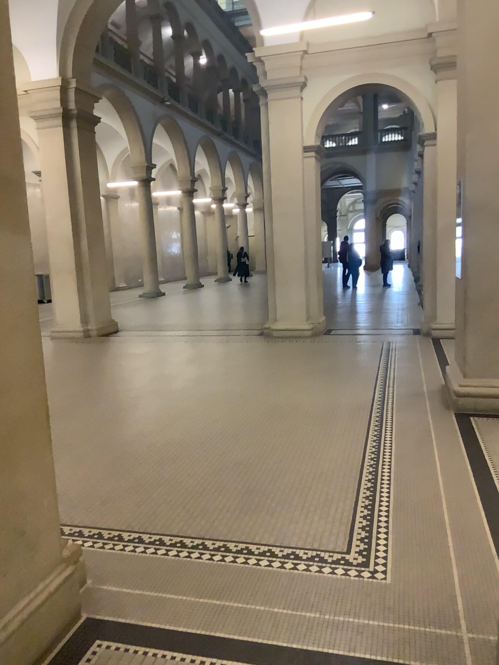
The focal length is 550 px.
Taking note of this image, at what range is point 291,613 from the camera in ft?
7.68

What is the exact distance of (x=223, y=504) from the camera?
11.1 feet

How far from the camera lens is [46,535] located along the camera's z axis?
2227mm

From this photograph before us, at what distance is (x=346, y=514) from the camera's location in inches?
125

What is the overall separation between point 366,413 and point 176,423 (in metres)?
1.70

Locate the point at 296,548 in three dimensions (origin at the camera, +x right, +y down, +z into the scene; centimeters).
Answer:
(25, 115, 285)

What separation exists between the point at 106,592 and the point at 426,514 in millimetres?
1765

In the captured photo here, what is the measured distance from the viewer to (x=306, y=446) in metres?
4.23

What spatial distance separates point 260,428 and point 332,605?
2348mm

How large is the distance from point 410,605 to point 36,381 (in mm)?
1816

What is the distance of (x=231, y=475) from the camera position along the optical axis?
3793mm

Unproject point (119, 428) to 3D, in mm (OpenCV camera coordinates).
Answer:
(-1126, 904, 4812)

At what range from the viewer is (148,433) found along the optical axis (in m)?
4.66

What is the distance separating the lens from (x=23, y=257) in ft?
6.90

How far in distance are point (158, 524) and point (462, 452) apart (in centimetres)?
222

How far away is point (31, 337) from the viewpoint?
2.11 metres

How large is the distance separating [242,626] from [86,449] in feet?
8.07

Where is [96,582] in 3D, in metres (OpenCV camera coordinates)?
(-0.72, 1.22, 2.62)
